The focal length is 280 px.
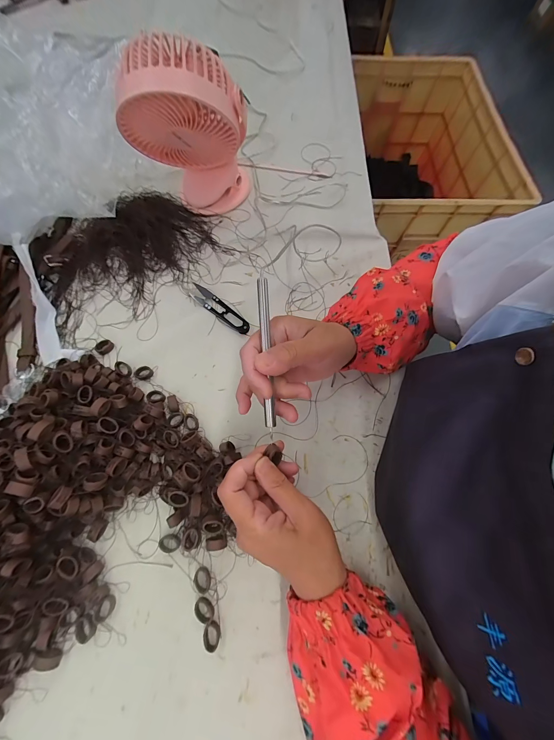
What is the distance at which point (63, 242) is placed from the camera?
377 mm

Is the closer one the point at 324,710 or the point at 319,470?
the point at 324,710

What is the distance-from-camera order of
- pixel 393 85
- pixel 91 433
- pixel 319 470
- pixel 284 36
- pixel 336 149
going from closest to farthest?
pixel 91 433, pixel 319 470, pixel 336 149, pixel 284 36, pixel 393 85

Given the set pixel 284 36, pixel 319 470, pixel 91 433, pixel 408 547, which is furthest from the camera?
pixel 284 36

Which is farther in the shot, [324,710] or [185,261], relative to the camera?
[185,261]

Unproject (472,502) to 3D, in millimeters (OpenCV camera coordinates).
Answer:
(136, 93, 204)

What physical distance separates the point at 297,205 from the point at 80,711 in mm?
636

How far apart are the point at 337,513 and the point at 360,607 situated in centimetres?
9.3

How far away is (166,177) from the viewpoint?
446mm

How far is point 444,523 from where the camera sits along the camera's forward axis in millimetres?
218

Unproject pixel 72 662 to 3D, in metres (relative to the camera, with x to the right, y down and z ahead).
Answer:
(-0.188, 0.268, 0.246)

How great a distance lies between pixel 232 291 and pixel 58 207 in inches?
8.07

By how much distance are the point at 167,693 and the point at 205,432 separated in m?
0.23

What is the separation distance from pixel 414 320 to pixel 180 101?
321mm

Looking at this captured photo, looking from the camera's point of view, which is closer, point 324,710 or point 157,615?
point 324,710

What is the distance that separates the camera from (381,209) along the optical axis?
91.0 cm

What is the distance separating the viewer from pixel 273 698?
25.1cm

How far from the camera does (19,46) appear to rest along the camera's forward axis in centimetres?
31.6

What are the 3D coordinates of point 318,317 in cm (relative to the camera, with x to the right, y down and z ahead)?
(5.5, -7.1, 39.5)

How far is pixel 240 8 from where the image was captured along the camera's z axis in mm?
613

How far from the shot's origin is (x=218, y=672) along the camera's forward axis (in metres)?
0.25

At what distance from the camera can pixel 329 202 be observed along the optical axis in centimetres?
45.1

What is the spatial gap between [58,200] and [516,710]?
20.27 inches
